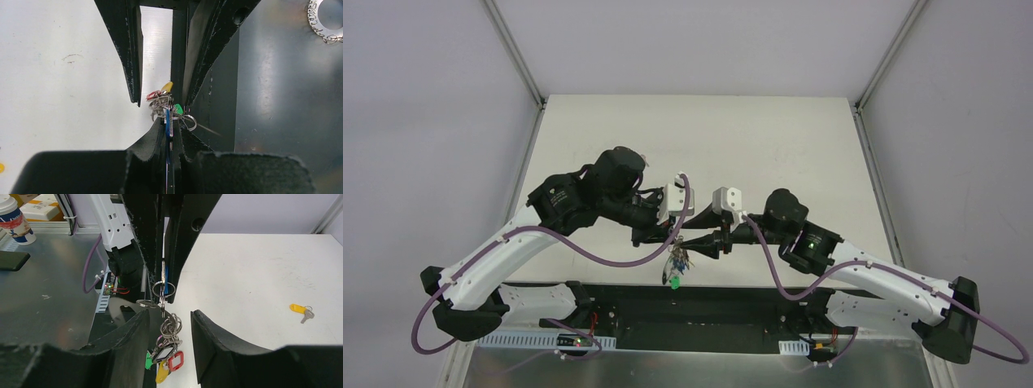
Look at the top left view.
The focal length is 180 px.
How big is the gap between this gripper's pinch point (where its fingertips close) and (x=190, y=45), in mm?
64

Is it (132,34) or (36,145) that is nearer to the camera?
(132,34)

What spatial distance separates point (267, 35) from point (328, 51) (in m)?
0.18

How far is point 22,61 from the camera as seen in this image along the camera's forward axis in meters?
0.39

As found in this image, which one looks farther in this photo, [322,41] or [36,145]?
[322,41]

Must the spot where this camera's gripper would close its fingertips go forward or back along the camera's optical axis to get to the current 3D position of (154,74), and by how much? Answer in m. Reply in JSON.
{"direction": "forward", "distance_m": 0.272}

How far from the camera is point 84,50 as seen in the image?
0.41 metres

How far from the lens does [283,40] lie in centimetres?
44.8

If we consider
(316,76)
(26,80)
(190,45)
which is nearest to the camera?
(190,45)

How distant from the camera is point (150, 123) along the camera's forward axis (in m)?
0.42

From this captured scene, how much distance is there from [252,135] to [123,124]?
32.1cm

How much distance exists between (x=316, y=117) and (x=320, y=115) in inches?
0.52

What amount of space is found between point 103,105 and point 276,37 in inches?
18.28

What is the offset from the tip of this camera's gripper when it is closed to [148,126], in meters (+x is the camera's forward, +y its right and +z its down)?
(0.273, -0.059, 0.048)

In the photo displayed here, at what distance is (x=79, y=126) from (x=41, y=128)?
0.09 metres

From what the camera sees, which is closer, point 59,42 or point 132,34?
point 132,34

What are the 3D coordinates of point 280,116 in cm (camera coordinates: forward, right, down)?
(44.8, 27.5, 4.5)

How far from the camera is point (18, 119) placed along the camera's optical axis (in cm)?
39.4

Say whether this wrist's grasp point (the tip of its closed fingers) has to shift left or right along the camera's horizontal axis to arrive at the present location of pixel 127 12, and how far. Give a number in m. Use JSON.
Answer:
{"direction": "left", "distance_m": 0.021}

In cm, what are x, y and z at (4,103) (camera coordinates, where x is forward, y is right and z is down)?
(39.1, -38.2, 1.0)

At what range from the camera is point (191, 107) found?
430 millimetres

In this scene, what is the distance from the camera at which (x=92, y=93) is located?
0.41 metres

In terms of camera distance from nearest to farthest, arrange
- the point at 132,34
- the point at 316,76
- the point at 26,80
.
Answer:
1. the point at 132,34
2. the point at 26,80
3. the point at 316,76

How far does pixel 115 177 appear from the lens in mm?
30

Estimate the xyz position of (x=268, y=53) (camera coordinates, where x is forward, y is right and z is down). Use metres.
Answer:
(0.445, 0.240, -0.116)

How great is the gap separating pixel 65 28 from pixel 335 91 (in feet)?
2.29

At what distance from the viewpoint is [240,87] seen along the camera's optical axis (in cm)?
43.9
